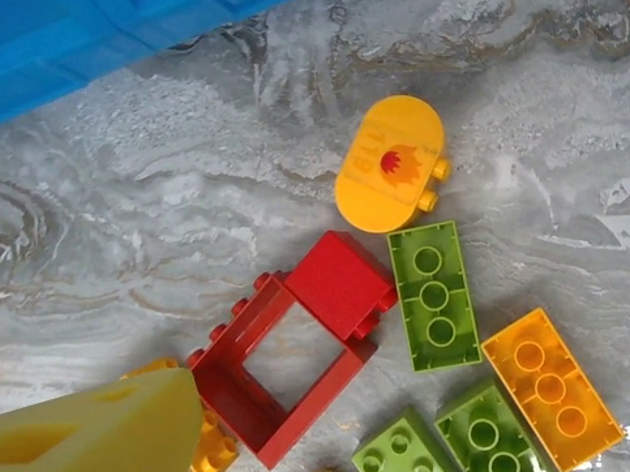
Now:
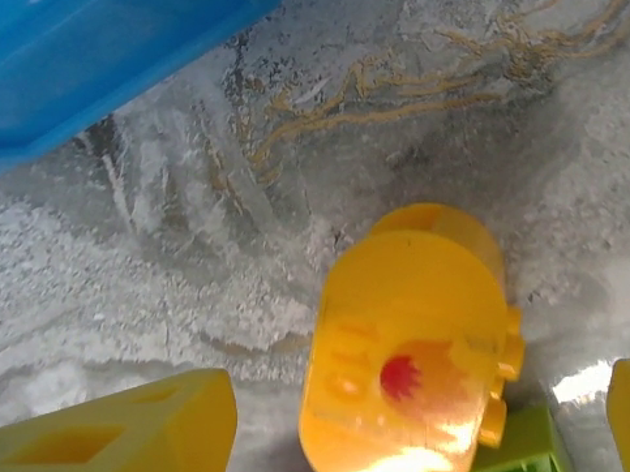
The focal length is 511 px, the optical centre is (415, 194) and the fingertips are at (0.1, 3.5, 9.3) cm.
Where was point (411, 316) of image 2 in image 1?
[401, 133]
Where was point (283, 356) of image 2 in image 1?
[321, 183]
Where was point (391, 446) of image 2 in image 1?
[379, 195]
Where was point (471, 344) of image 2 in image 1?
[425, 150]
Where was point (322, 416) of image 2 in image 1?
[349, 178]
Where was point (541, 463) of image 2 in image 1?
[447, 226]
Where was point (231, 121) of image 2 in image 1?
[328, 58]
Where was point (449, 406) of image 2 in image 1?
[409, 179]
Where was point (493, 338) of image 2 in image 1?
[436, 149]
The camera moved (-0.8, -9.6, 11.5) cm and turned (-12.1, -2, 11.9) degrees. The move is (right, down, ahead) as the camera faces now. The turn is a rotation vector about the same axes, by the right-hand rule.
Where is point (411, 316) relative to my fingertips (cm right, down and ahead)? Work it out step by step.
Same point in image 1: (401, 133)
Lens distortion: small
Corrected for the turn = (401, 133) rotated by (12.1, 2, -11.9) degrees = (394, 22)
Shift in y = 22 - 316 = -294 px
Pixels from centre = 22 - 194 = -172 px
Depth = (focal length * move down - pixels from centre * move ahead) / shift = (511 * (-9.6) - (-172) * 11.5) / (-294) = (-4905.6 - (-1978)) / (-294) = -2927.6 / (-294) = 10.0 cm
Right of the camera = (x - centre x) * depth / focal length = (411 - 415) * 10.0 / 511 = -0.1 cm
Down from the camera = (y - centre y) * depth / focal length = (316 - 194) * 10.0 / 511 = 2.4 cm
From the fingertips = (right, down, depth) - fingertips = (-0.1, 2.4, 10.0) - (0.1, 3.5, 9.3) = (-0.2, -1.1, 0.7) cm
Between the fingers? maybe
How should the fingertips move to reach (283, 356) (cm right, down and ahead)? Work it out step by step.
Same point in image 1: (321, 183)
Lens distortion: small
Corrected for the turn = (321, 183) rotated by (12.1, 2, -11.9) degrees = (326, 93)
Shift in y = 93 - 356 = -263 px
Pixels from centre = 93 - 194 = -101 px
Depth = (focal length * move down - pixels from centre * move ahead) / shift = (511 * (-9.6) - (-101) * 11.5) / (-263) = (-4905.6 - (-1161.5)) / (-263) = -3744.1 / (-263) = 14.2 cm
Right of the camera = (x - centre x) * depth / focal length = (283 - 415) * 14.2 / 511 = -3.7 cm
Down from the camera = (y - centre y) * depth / focal length = (356 - 194) * 14.2 / 511 = 4.5 cm
From the fingertips = (right, down, depth) - fingertips = (-3.7, 4.5, 14.2) - (0.1, 3.5, 9.3) = (-3.8, 1.0, 4.9) cm
Between the fingers? no
